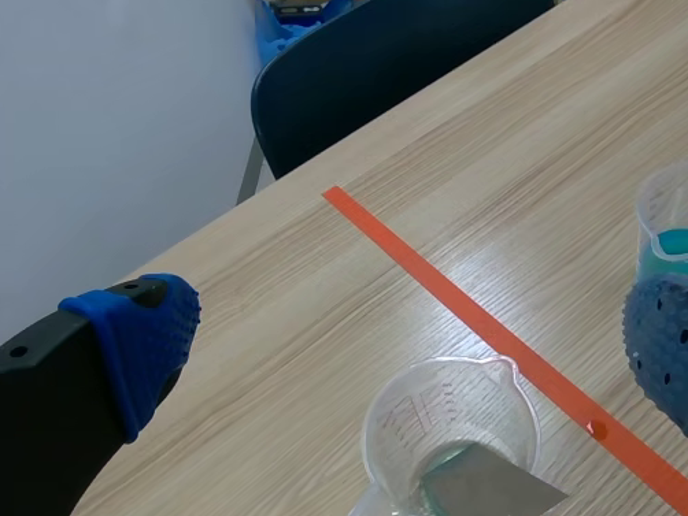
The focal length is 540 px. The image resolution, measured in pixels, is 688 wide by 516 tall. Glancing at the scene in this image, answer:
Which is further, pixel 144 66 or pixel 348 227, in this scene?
pixel 144 66

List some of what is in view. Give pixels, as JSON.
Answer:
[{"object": "blade", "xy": [488, 497]}]

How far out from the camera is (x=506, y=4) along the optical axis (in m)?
0.70

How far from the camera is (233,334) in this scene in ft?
1.57

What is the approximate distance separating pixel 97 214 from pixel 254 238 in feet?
1.99

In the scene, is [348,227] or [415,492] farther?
[348,227]

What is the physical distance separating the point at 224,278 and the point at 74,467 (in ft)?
1.49

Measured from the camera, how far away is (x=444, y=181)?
1.759ft

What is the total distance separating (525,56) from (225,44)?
4.286 ft

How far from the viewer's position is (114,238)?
1.07 meters

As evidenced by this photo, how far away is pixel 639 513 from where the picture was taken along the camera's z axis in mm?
300

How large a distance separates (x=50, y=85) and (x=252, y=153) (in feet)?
2.85

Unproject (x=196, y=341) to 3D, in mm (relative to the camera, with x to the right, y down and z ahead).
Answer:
(-132, 75, 487)

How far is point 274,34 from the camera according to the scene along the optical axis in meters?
2.15

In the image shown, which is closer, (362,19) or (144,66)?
(362,19)

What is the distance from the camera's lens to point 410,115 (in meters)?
0.63

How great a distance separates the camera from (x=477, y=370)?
11.87 inches

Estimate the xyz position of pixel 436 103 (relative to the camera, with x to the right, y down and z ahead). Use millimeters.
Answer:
(108, -180, 629)
